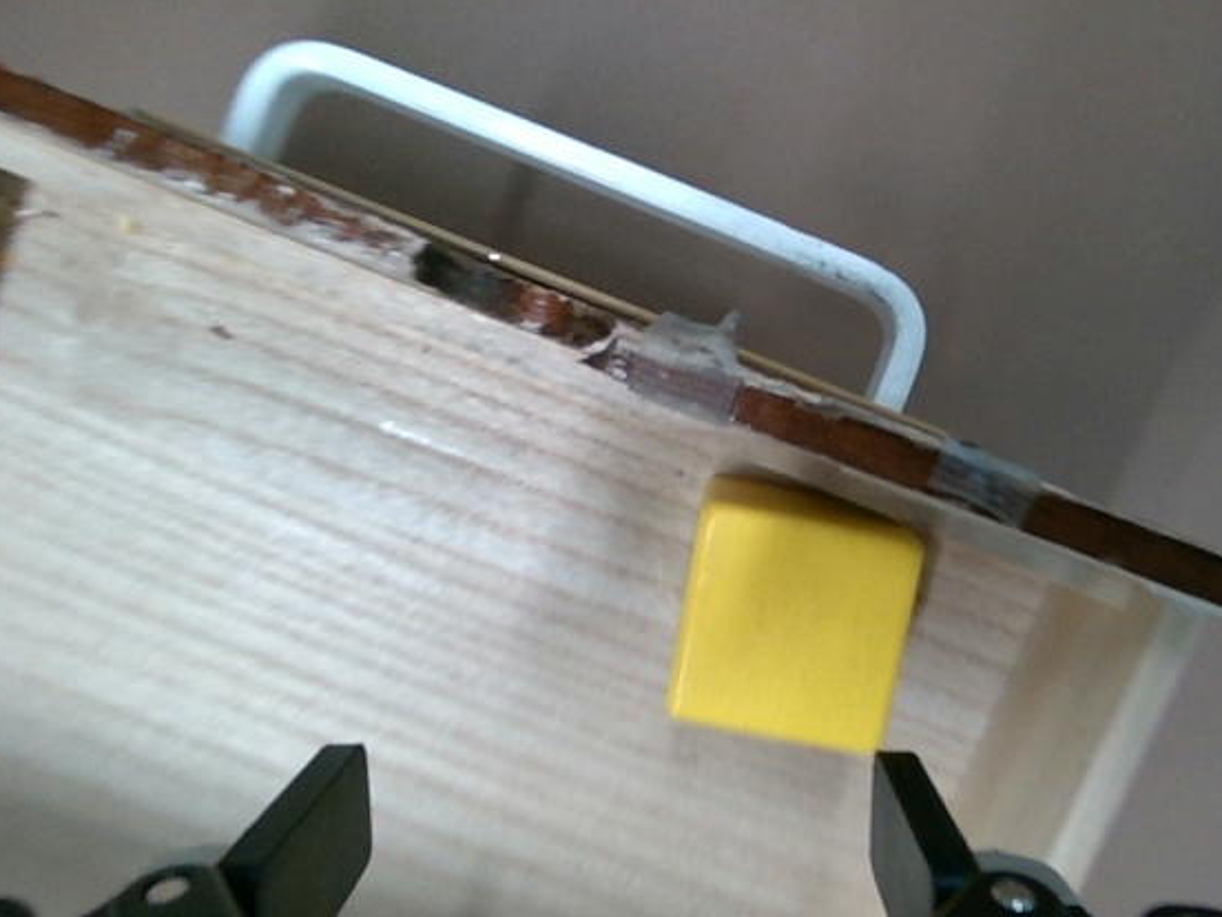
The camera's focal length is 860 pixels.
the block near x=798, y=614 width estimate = 5.1 centimeters.
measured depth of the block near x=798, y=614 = 19.3 centimeters.
